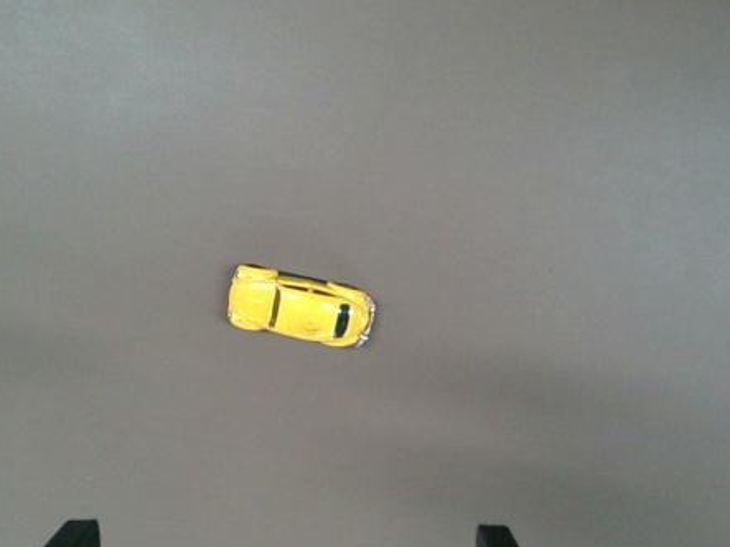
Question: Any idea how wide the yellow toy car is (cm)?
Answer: 4.4

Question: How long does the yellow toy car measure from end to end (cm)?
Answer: 10.9

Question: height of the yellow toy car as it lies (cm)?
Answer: 3.6

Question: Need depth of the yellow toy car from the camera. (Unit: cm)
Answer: 46.5

